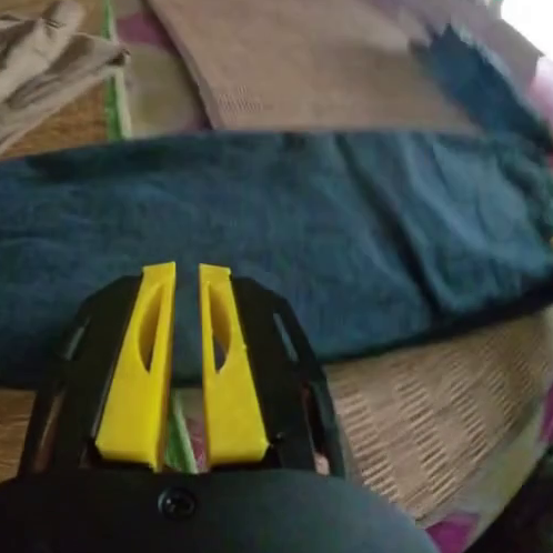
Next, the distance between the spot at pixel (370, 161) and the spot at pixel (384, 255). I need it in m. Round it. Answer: 0.13 metres
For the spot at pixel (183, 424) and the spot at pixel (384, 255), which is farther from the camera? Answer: the spot at pixel (384, 255)
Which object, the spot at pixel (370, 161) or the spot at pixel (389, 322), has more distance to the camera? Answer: the spot at pixel (370, 161)
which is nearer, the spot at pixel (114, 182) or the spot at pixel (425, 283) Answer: the spot at pixel (114, 182)
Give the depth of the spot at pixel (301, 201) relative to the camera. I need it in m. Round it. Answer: 0.31 metres
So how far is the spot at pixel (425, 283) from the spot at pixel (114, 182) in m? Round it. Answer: 0.31 metres
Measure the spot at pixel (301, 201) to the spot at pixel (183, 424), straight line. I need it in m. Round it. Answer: 0.22 metres
